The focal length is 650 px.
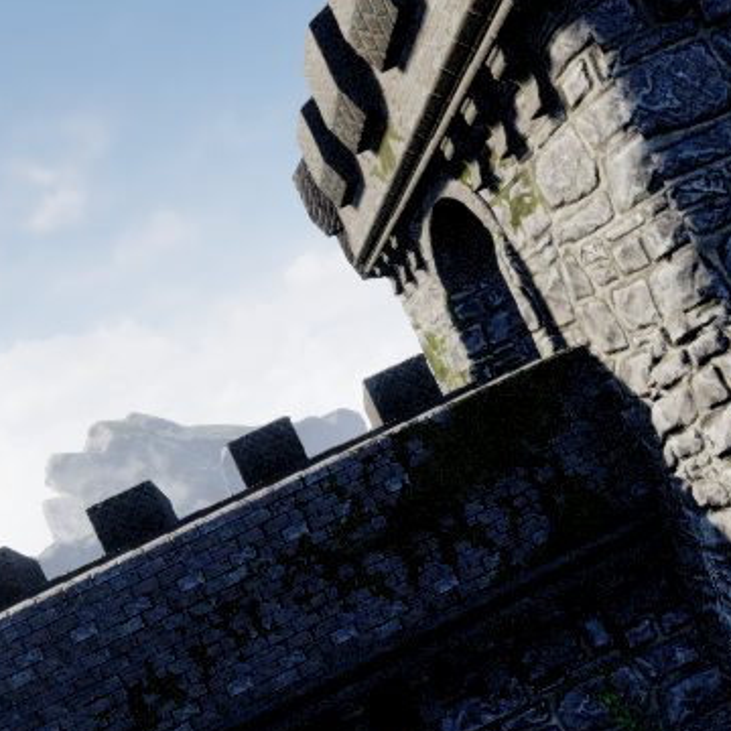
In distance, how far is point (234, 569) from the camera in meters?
8.12

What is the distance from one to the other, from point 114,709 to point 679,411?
25.0 ft

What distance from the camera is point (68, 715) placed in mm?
7509

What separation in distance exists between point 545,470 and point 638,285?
2.67 meters

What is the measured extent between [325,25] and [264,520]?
8144 millimetres

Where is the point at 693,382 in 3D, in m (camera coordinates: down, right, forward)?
(0.24, 3.39, 7.20)

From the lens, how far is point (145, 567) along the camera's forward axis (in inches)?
313

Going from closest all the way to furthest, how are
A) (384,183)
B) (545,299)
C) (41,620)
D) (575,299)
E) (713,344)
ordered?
(713,344)
(41,620)
(575,299)
(545,299)
(384,183)

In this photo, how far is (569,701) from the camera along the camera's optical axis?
903 centimetres

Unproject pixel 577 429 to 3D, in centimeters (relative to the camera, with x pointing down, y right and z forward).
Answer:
(93, 284, 911)

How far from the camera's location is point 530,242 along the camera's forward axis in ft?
31.3

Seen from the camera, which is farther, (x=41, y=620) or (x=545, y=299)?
(x=545, y=299)

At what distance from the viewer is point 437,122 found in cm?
985

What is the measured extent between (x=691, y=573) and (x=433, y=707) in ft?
13.0

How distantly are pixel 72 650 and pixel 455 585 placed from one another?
199 inches

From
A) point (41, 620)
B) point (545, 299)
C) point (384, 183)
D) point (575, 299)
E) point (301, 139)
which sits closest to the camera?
point (41, 620)

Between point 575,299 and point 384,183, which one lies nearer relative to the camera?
point 575,299

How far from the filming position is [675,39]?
7.09 m

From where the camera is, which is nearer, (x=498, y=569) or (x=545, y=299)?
(x=498, y=569)

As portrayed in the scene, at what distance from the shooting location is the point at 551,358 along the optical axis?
9229 mm

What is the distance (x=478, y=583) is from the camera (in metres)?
8.58

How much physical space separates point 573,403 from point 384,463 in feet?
8.95

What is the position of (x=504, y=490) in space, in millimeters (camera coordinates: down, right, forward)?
(1727, 1832, 8826)
